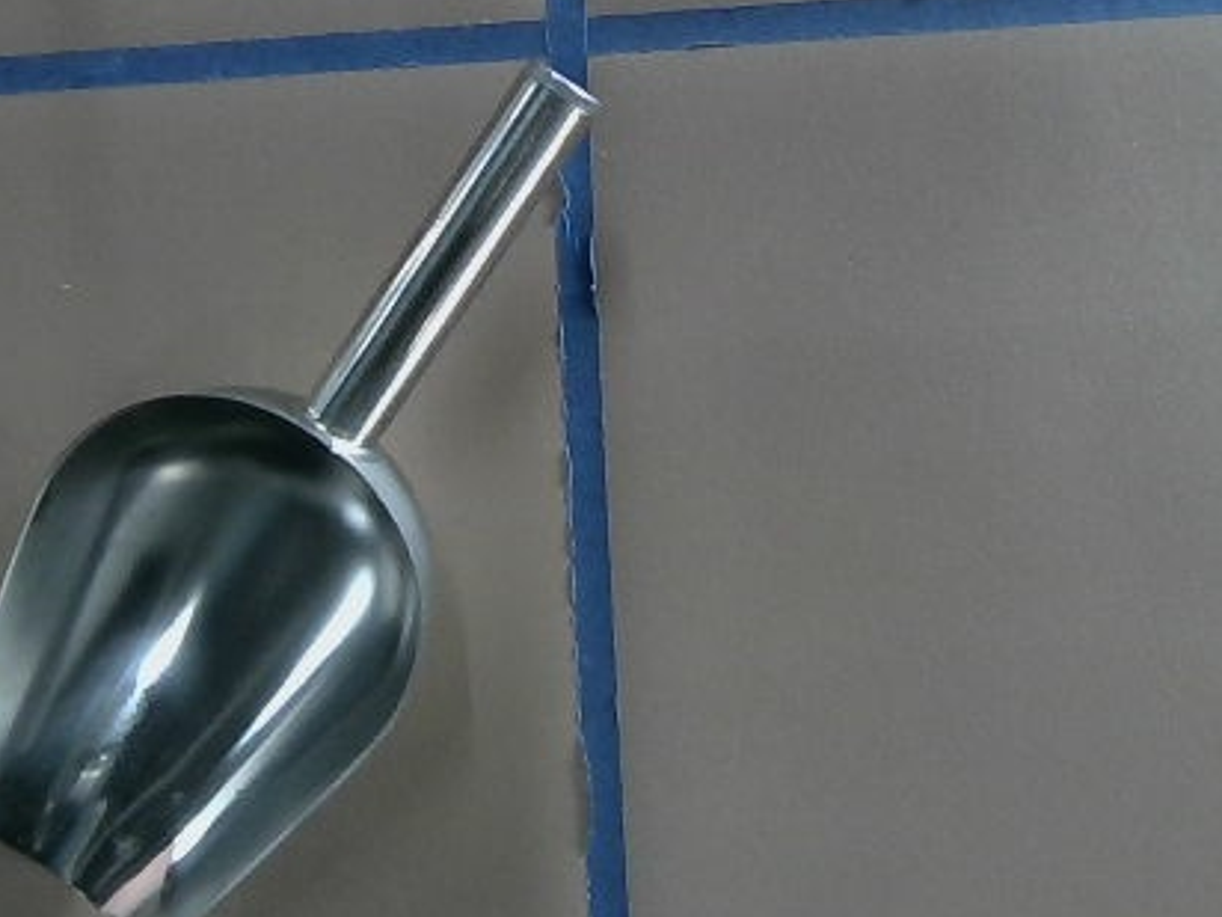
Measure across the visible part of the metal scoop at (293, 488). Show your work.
Physical size ≈ 7.6 cm
Opposite edges: (116, 415), (426, 543)
Size in pixels = √((426 − 116)² + (543 − 415)²) = 335 px
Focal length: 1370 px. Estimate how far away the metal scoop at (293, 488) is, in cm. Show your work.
Depth = focal length × physical size / size in pixels = 1370 × 7.6 / 335 = 31.1 cm
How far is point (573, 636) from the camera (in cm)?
35.0
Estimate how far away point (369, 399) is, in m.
0.31
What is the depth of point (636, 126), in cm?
35.2
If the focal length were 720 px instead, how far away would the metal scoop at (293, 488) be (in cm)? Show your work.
Depth = focal length × physical size / size in pixels = 720 × 7.6 / 335 = 16.3 cm
